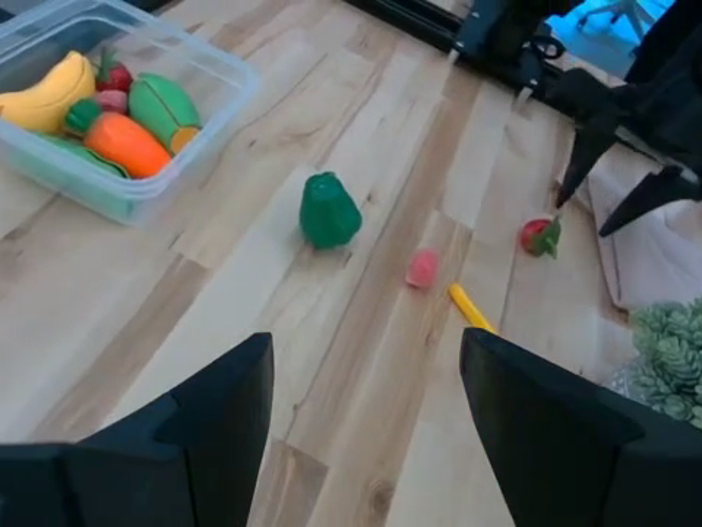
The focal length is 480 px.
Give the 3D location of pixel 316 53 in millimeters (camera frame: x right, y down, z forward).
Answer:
(-41, -245, 553)

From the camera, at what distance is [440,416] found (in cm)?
33.9

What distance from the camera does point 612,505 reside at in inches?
2.37

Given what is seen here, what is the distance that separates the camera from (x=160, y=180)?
0.290 m

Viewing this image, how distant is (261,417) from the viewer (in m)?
0.090

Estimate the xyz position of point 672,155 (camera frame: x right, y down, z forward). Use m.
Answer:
(0.262, -0.088, 0.402)

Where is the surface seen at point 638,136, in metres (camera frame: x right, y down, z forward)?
(0.242, -0.107, 0.414)

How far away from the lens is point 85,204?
0.333 m

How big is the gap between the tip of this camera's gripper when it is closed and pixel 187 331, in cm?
23.2

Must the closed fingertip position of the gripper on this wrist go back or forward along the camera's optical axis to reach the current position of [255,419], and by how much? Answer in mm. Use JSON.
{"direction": "back", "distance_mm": 25}

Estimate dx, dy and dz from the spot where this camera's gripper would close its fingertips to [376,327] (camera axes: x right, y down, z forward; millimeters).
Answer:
(16, 28, 253)

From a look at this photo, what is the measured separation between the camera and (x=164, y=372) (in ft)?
0.953

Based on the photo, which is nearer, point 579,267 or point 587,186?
point 579,267

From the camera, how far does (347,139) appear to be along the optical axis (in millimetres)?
480

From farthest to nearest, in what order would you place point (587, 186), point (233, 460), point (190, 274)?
point (587, 186)
point (190, 274)
point (233, 460)

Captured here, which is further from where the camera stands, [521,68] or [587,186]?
[521,68]

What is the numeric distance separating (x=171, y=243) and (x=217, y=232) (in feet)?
0.118

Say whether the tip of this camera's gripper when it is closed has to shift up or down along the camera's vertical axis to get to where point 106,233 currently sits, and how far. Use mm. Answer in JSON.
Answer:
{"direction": "up", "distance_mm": 42}

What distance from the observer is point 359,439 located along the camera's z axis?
0.309 meters

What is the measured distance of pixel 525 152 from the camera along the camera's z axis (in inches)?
22.56

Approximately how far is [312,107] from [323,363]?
0.927 feet

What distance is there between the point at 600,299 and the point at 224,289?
35.2cm

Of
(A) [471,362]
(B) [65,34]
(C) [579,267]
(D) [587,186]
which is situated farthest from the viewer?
(D) [587,186]

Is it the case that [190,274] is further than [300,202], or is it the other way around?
[300,202]

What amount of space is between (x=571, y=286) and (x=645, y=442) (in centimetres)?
43.8

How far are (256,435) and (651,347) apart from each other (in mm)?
314

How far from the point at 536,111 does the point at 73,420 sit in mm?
622
